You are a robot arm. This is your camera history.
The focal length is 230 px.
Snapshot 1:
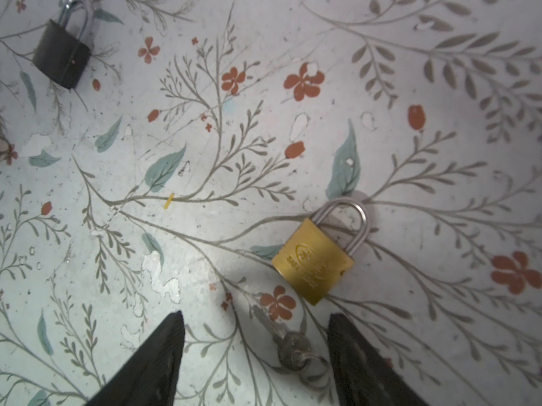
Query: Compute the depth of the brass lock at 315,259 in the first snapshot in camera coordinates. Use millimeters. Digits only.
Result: 93
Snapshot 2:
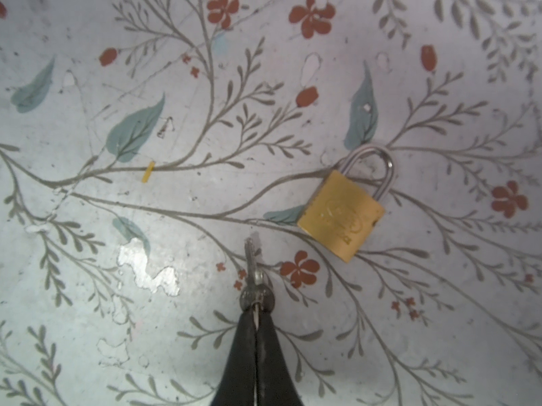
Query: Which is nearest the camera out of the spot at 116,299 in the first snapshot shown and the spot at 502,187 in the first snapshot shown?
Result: spot at 502,187 in the first snapshot shown
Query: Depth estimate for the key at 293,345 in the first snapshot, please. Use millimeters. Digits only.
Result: 105
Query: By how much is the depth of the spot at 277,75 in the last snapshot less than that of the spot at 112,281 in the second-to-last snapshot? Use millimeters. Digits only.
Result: 39
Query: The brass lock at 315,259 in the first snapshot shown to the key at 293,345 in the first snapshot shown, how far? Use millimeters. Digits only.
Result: 42
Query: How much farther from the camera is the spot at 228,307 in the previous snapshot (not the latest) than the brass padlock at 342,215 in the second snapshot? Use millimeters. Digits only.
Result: 27
